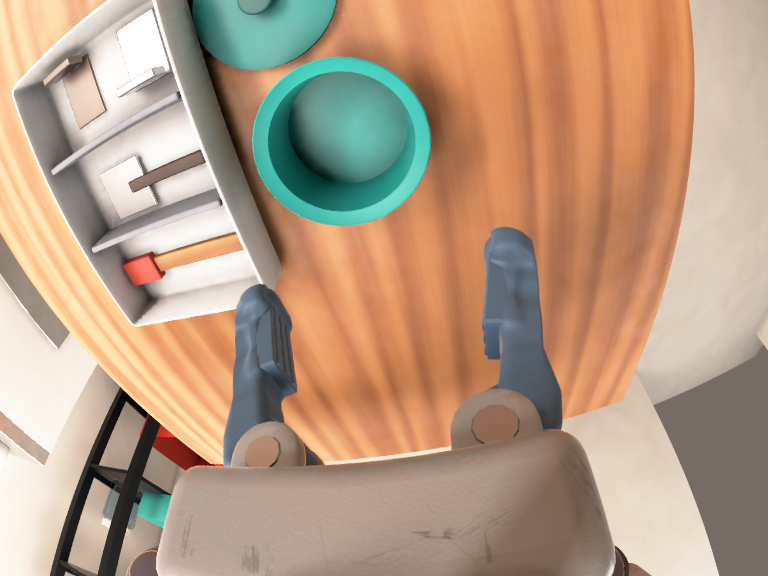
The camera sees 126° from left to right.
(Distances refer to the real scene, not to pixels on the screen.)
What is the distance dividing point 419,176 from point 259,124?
106 mm

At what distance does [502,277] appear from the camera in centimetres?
9.4

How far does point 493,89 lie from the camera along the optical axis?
0.23 meters

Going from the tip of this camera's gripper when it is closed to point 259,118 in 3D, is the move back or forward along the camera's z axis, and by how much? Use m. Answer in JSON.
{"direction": "forward", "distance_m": 0.064}

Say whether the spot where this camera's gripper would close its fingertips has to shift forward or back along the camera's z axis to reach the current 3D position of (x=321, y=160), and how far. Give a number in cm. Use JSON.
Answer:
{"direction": "forward", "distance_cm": 13.8}

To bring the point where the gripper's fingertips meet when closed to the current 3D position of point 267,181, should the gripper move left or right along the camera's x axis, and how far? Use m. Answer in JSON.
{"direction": "left", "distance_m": 0.075}

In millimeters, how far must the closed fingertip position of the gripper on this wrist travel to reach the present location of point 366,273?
212

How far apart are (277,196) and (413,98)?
0.353 feet

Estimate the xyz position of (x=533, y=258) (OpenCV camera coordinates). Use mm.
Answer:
(44, -9, 96)

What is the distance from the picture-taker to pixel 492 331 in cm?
8.6

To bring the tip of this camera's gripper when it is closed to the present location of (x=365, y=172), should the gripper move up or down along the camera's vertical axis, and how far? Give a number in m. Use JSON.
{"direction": "up", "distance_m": 0.089}

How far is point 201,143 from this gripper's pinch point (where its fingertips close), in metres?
0.17

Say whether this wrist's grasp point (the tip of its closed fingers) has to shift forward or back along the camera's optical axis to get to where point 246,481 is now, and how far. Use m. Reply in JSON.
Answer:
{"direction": "back", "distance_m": 0.075}

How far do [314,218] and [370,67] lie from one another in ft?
0.35

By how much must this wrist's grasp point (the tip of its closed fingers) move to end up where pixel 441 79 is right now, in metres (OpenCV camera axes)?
(0.044, -0.152, 0.102)

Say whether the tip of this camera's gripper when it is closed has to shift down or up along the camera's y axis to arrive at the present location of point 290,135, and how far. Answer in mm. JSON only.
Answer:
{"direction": "up", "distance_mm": 115}

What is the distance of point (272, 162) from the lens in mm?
211

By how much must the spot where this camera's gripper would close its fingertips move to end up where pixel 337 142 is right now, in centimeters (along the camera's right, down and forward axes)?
(-3.5, -11.0, 13.0)

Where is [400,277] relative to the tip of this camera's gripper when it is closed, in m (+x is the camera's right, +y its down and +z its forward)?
(0.017, -0.007, 0.214)

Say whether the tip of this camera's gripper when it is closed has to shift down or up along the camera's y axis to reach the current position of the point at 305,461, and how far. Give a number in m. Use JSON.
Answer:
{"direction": "down", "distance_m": 0.041}
